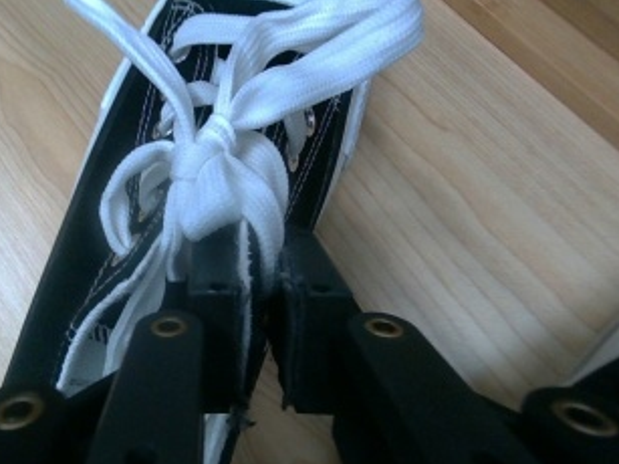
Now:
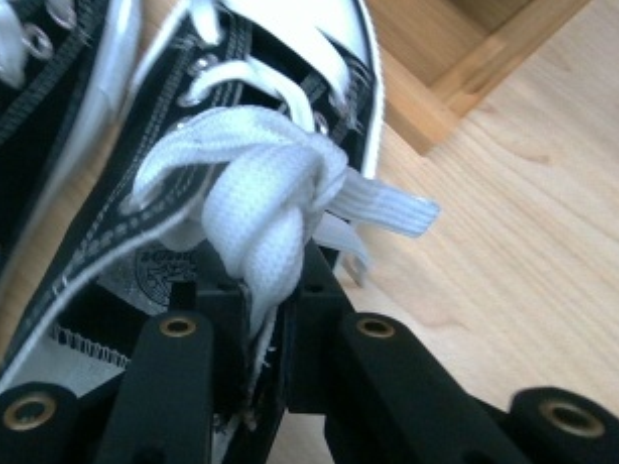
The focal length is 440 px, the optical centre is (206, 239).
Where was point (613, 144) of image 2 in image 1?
out of view
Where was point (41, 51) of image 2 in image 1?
[308, 127]
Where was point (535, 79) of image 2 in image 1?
out of view
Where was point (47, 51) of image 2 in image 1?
[311, 125]
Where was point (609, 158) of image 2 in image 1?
out of view
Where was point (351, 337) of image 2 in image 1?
on the gripper
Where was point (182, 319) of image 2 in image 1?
on the gripper
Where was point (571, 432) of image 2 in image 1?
on the gripper
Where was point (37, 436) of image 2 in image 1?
on the gripper
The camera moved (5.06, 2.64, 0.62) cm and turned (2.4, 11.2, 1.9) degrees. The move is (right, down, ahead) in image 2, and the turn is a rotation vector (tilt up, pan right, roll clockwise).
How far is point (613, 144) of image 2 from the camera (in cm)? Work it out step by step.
In image 1: out of view, so can't triangulate
Depth ≈ 21.1 cm
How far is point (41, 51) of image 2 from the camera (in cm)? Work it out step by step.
In image 1: (308, 127)
Lens distortion: small
Without the rotation = (308, 127) rotated by (-2.4, -11.2, -1.9) degrees = (216, 147)
Parallax in x = 216 - 41 = 175 px
Pixels from centre = 216 - 206 = 10 px
Depth = (focal length * move right - pixels from centre * move ahead) / parallax = (440 * 5.06 - 10 * 0.62) / 175 = (2226.4 - 6.2) / 175 = 2220.2 / 175 = 12.7 cm
